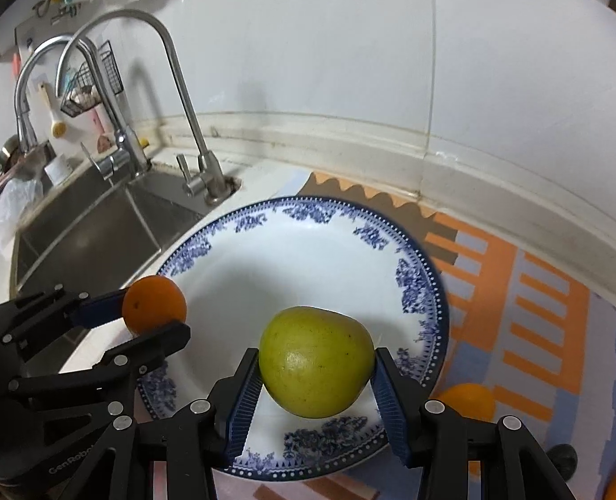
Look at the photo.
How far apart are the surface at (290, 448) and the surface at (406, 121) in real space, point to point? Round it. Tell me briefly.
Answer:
Around 27cm.
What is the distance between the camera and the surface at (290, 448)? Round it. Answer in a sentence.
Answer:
The depth is 11cm.
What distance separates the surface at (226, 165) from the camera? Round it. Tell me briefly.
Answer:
Maybe 36cm.
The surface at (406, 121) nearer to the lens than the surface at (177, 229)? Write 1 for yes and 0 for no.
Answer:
1
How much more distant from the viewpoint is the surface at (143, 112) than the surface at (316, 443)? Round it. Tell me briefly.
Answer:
Approximately 38cm.
